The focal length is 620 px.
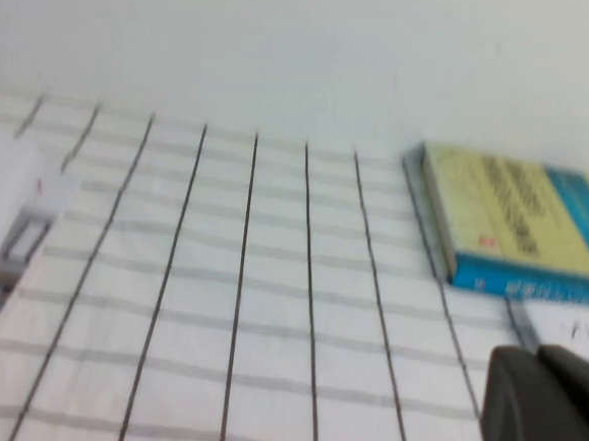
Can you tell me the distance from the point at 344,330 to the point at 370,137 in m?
0.256

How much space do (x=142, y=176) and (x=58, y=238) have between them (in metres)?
0.100

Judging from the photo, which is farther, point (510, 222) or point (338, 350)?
point (510, 222)

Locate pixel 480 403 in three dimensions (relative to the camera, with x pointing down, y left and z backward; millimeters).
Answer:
(108, -110, -367)

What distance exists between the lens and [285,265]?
433mm

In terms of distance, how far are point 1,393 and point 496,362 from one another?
0.267 metres

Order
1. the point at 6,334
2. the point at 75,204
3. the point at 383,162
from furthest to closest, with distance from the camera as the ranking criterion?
the point at 383,162
the point at 75,204
the point at 6,334

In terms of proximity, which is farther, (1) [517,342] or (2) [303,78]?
(2) [303,78]

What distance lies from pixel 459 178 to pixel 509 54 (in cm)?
11.9

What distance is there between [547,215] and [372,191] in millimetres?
148

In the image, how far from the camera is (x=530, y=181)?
22.80 inches

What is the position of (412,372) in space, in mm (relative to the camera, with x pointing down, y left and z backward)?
(92, -71, -375)

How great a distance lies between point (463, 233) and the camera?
0.476 m

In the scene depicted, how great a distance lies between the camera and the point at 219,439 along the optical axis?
0.307 meters

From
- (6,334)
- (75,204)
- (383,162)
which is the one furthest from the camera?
(383,162)

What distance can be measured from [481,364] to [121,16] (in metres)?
0.396

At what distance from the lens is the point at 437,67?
56.0 centimetres

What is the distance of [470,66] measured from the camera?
561 mm

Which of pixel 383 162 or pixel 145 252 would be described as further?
pixel 383 162

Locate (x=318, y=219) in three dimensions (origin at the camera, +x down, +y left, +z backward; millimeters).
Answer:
(0, -19, -490)

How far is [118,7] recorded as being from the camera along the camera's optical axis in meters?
0.520

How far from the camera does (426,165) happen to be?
582 millimetres

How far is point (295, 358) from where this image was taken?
0.363 m
